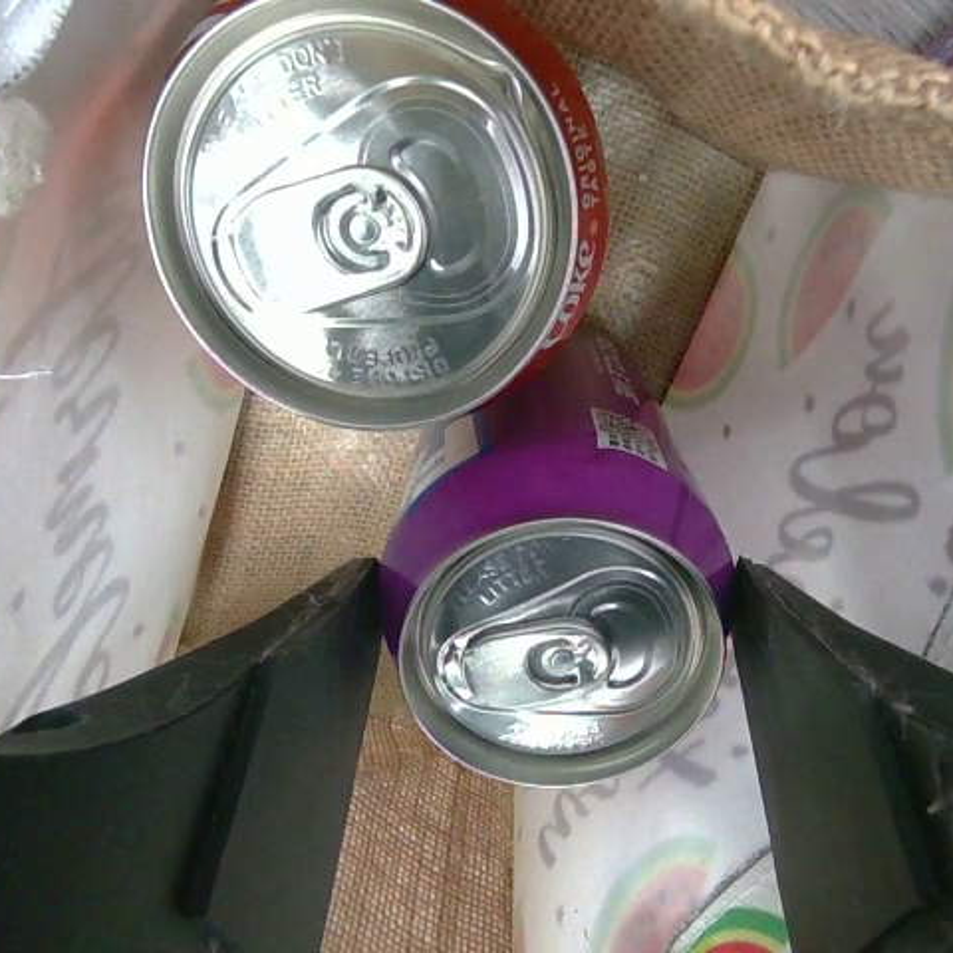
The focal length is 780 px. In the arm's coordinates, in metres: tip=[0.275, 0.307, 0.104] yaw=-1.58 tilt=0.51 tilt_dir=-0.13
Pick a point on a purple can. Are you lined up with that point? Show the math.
Purple can: at (562, 646)
Going straight down, the gripper lands at: (555, 578)
Gap right in the picture ≈ 0.000 m
Gap up in the picture ≈ 0.001 m
Picture right, in the arm's axes = (cos(yaw), sin(yaw)) = (cos(-1.58), sin(-1.58)) = (-0.009, -1.000)
Picture up, in the arm's axes = (-sin(yaw), cos(yaw)) = (1.000, -0.009)
Move = gap right × picture right + gap up × picture up = 0.000 × (-0.009, -1.000) + 0.001 × (1.000, -0.009) = (0.001, 0.000) m
Target = tip + move = (0.275, 0.307) + (0.001, 0.000) = (0.276, 0.307) m
Length of the move = √(0.001² + 0.000²) = 0.001 m
Lined up (within 0.02 m)? 0.001 < 0.02, so yes
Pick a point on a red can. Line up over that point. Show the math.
Red can: at (360, 209)
Going straight down, the gripper lands at: (555, 578)
Gap right in the picture ≈ -0.028 m
Gap up in the picture ≈ 0.067 m
Picture right, in the arm's axes = (cos(yaw), sin(yaw)) = (cos(-1.58), sin(-1.58)) = (-0.009, -1.000)
Picture up, in the arm's axes = (-sin(yaw), cos(yaw)) = (1.000, -0.009)
Move = gap right × picture right + gap up × picture up = -0.028 × (-0.009, -1.000) + 0.067 × (1.000, -0.009) = (0.067, 0.027) m
Target = tip + move = (0.275, 0.307) + (0.067, 0.027) = (0.342, 0.334) m
Length of the move = √(0.067² + 0.027²) = 0.072 m
Lined up before moving (within 0.02 m)? 0.072 ≥ 0.02, so no
